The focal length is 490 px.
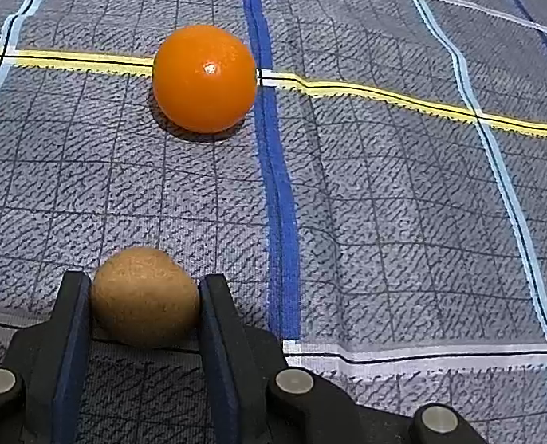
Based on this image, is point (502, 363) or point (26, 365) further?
point (502, 363)

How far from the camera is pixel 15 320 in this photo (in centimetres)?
11.4

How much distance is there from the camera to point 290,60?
0.647 ft

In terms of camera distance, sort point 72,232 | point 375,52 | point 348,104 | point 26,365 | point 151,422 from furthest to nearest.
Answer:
point 375,52, point 348,104, point 72,232, point 151,422, point 26,365

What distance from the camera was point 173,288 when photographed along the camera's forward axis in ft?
0.358

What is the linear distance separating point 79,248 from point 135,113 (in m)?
0.057

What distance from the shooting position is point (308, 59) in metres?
0.200

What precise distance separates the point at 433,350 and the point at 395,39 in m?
0.153

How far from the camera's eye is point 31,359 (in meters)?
0.080

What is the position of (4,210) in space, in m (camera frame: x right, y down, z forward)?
(-0.079, -0.002, 0.130)

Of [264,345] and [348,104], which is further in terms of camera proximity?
[348,104]

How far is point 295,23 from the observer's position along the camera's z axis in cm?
21.4

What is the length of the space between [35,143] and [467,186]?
158mm

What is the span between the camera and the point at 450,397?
5.17 inches

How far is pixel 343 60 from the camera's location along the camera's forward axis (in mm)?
205

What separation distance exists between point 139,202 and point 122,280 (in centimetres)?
4.2

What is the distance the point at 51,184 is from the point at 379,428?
11.6 cm

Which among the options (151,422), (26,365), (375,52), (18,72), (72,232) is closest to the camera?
(26,365)

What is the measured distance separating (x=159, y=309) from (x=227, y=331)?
1.9 centimetres

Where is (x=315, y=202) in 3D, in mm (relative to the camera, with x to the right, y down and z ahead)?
(14, -6, 158)

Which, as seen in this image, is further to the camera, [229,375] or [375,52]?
[375,52]

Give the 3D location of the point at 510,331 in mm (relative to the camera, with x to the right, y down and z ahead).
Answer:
(81, 37, 148)

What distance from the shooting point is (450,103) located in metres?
0.207
